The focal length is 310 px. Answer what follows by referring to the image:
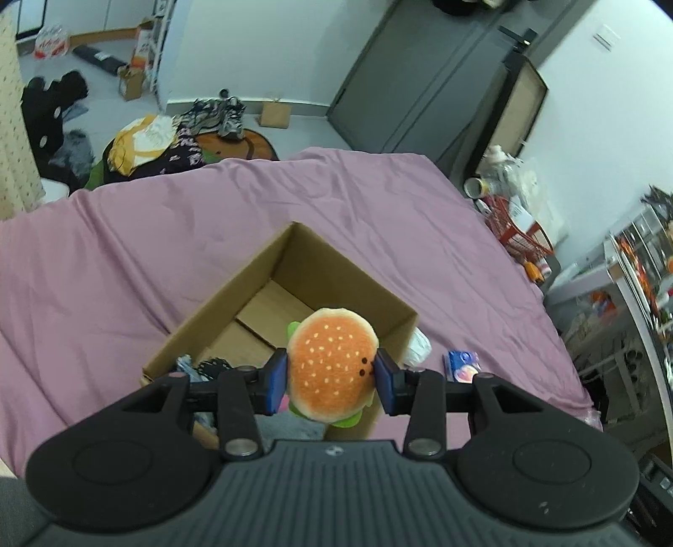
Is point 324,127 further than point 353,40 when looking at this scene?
Yes

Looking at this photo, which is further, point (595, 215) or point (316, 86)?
point (316, 86)

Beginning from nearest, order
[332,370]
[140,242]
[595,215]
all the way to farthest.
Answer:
1. [332,370]
2. [140,242]
3. [595,215]

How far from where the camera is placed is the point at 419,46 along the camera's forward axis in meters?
1.06

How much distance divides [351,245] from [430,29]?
1244mm

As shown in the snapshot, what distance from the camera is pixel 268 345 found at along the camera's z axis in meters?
0.30

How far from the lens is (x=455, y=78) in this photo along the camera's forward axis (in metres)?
1.01

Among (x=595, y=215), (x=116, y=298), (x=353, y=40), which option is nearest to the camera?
(x=116, y=298)

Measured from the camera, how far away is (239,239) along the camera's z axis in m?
0.36

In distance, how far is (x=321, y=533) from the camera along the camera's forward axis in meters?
0.04

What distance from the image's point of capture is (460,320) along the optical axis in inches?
17.53

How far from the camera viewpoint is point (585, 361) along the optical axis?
0.78 meters

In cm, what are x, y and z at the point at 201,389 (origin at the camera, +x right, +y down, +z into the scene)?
(-4.3, 3.6, 9.2)

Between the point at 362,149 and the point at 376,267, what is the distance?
1.24 metres

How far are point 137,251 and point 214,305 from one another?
14.7 centimetres

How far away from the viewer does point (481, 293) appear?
1.679 ft

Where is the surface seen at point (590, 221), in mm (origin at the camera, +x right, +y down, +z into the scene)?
(889, -205, 795)

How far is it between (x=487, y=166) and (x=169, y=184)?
787 mm

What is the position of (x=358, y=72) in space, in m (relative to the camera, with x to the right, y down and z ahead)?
(0.126, -1.065, 1.345)

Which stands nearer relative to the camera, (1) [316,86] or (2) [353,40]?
(2) [353,40]

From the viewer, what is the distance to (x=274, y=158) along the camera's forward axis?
1.18m

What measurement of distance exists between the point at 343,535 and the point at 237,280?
218 mm

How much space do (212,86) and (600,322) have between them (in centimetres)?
169.5
